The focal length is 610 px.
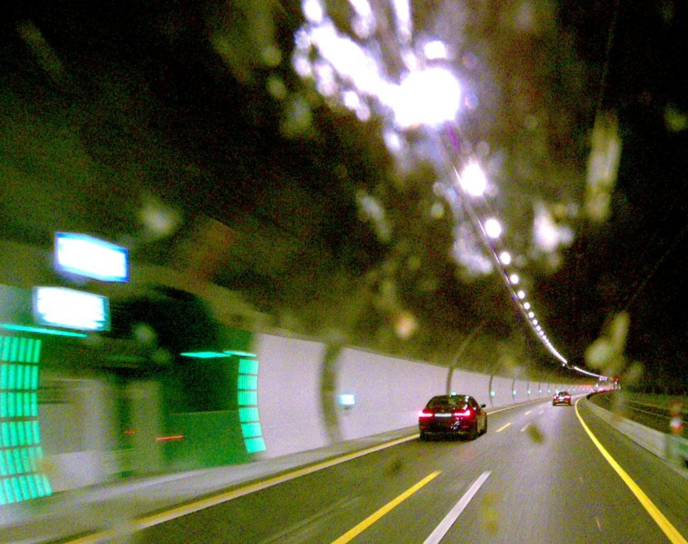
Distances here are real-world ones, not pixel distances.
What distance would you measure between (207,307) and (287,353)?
3.98m

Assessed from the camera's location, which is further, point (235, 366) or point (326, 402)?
point (326, 402)

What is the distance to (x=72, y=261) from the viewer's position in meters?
9.88

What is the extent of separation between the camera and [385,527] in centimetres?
688

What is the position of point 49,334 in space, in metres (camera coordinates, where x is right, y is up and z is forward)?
(-3.80, -0.94, 10.04)

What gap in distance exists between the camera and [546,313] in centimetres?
4771

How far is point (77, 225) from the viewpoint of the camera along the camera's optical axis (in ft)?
32.7

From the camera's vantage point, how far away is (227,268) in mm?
13388

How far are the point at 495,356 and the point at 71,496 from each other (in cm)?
4506

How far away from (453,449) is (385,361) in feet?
30.3

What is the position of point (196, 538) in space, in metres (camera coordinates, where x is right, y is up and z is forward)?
(-1.55, -2.84, 7.07)

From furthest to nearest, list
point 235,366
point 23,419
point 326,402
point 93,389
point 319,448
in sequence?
point 326,402 > point 319,448 > point 235,366 > point 93,389 > point 23,419

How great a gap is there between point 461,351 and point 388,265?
65.8 feet

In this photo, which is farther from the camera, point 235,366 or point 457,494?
point 235,366

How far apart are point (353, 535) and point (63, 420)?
7035mm

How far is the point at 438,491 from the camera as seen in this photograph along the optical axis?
9.23 meters

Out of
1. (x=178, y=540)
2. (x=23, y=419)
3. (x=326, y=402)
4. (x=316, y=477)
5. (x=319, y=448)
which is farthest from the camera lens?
(x=326, y=402)

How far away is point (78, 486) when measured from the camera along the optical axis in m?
11.9

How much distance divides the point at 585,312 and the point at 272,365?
39.1 metres

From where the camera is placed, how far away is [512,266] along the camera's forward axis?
28.9 metres

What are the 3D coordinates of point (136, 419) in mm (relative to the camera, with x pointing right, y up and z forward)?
(-3839, -2913, 13532)

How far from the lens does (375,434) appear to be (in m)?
23.1

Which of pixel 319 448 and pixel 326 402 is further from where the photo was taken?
pixel 326 402
